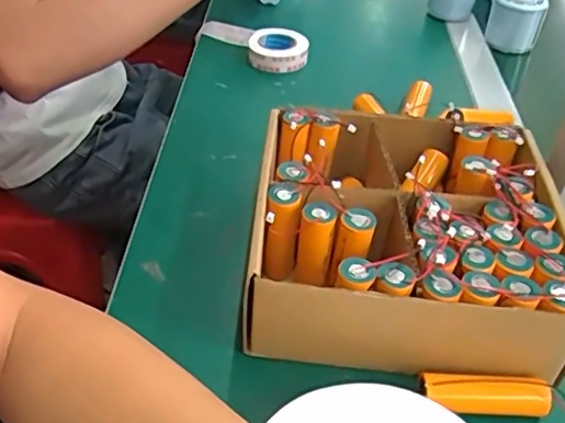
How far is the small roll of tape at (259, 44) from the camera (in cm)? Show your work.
Opposite edges: (195, 39), (308, 53)
Real size ≈ 12.8 cm
Size in the image = √((308 - 195)² + (53 - 39)²) = 114 px
Focal length ≈ 640 px
Depth = focal length × real size / size in the image = 640 × 12.8 / 114 = 71.9 cm
